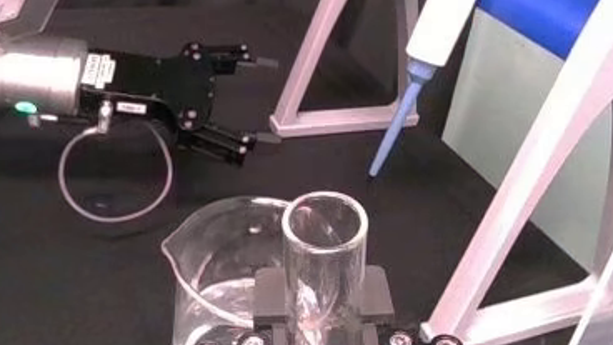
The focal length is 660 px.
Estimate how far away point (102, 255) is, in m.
0.480
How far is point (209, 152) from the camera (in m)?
0.478
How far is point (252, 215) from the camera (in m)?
0.369
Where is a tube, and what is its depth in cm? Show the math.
Pixel: (325, 225)
Edge pixels: (287, 306), (360, 306)
Span in pixels = 360 - 287 = 73 px
Actual span ≈ 1.6 cm
Distance from the camera = focal length * actual span / span in pixels = 660 * 1.6 / 73 = 14.5 cm
